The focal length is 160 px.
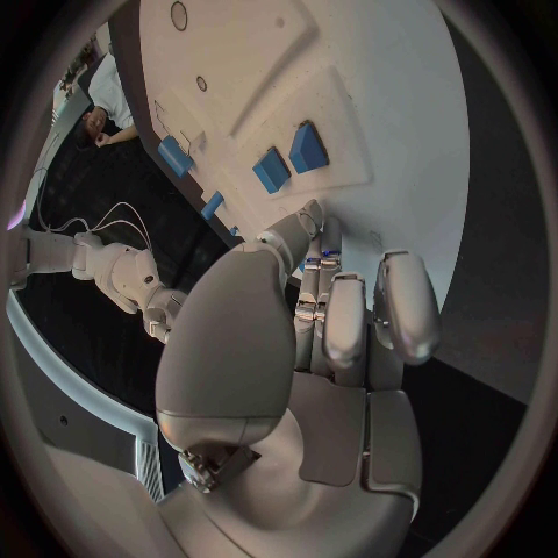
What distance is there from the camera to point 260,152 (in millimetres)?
108

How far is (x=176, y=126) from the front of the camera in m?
0.123

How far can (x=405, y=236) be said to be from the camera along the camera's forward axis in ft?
0.279

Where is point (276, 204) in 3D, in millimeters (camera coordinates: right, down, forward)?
(-5, -67, 168)

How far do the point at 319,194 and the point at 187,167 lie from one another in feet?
0.741

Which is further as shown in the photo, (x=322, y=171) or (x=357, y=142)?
(x=322, y=171)

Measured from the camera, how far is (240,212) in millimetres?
228

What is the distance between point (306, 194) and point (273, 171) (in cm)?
3.7

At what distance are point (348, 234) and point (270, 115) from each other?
0.096 m

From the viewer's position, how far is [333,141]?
6.8 centimetres

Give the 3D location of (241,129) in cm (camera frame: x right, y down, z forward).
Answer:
(-3.3, -10.1, 10.9)

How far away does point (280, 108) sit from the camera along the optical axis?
0.071 metres

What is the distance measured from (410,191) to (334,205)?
0.194 ft

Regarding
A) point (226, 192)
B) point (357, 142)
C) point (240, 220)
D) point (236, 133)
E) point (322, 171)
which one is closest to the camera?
point (357, 142)

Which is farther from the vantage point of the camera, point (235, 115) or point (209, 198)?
point (209, 198)

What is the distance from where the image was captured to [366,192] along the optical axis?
0.085 meters

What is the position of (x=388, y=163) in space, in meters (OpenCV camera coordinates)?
(0.057, -0.048, 0.062)

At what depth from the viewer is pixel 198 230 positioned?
3.009 ft

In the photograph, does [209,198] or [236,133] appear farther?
[209,198]

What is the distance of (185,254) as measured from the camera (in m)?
0.905

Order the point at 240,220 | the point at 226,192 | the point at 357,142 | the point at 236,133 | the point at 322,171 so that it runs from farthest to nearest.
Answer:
1. the point at 240,220
2. the point at 226,192
3. the point at 236,133
4. the point at 322,171
5. the point at 357,142

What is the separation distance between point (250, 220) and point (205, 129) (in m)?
0.122

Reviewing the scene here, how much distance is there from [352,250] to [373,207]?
51 mm
